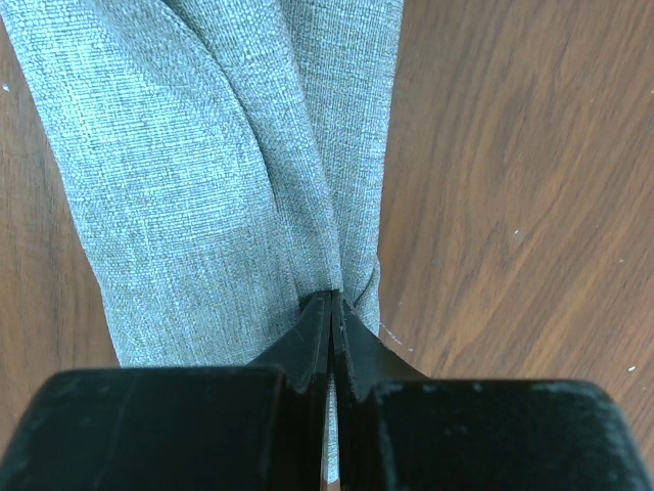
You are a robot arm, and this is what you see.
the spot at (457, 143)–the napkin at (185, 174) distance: 93 mm
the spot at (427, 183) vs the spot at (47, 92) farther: The spot at (427, 183)
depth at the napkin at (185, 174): 114 mm
